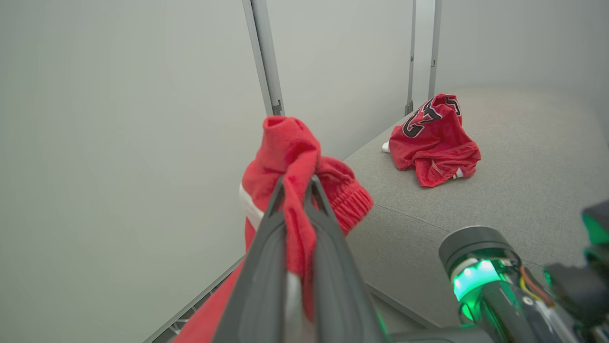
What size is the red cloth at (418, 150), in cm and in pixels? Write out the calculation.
Actual span ~ 14.5 cm
Endpoints: (394, 161), (463, 131)
Apparent span = sqrt((463 - 394)**2 + (161 - 131)**2) = 75 px
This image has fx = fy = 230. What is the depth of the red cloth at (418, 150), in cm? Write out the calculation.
Distance = focal length * actual span / apparent span = 230 * 14.5 / 75 = 44.5 cm
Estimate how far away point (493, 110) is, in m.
0.723
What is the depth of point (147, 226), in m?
0.509
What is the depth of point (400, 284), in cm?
46.6
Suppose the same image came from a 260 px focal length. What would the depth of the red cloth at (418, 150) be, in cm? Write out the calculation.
Distance = focal length * actual span / apparent span = 260 * 14.5 / 75 = 50.3 cm
